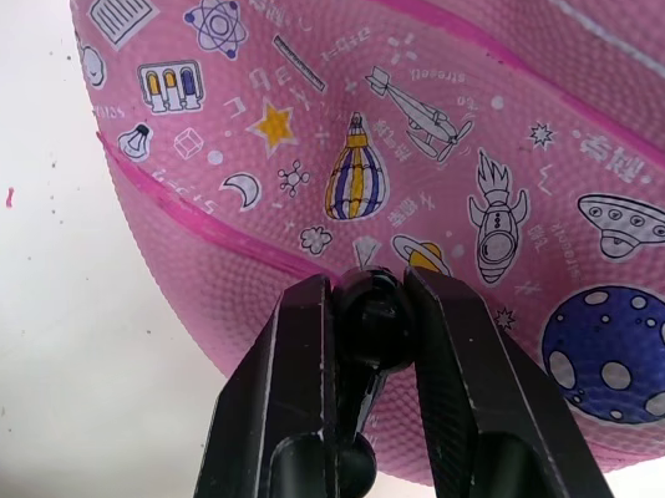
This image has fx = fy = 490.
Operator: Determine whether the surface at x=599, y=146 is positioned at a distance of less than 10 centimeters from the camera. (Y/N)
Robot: Y
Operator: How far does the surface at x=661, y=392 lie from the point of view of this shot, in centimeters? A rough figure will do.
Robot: 8 centimeters
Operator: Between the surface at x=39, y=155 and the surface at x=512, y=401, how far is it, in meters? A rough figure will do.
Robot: 0.17 meters
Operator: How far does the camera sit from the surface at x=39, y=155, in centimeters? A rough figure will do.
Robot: 17 centimeters
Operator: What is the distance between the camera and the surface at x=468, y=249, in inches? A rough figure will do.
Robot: 4 inches
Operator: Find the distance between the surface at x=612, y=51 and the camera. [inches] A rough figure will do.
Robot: 3 inches
